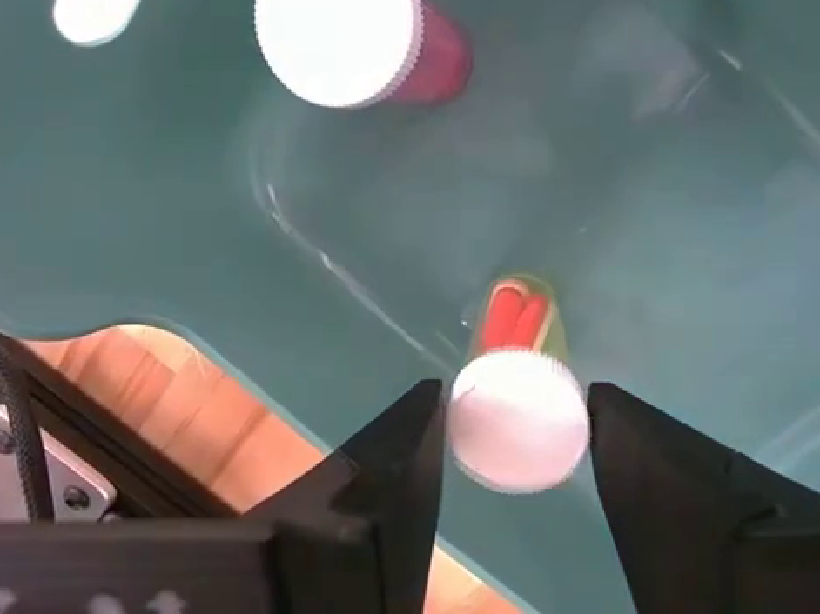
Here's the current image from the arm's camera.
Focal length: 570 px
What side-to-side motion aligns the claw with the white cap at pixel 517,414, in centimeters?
Left: 0.1 centimeters.
